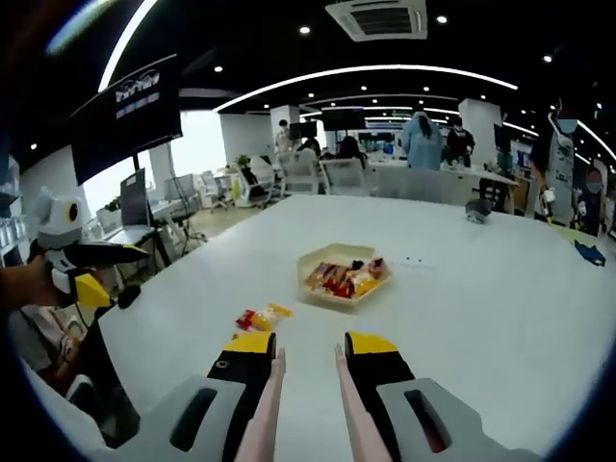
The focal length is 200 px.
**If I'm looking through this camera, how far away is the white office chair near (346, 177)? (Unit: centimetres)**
193.2 cm

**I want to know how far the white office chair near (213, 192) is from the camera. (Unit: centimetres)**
402.1 cm

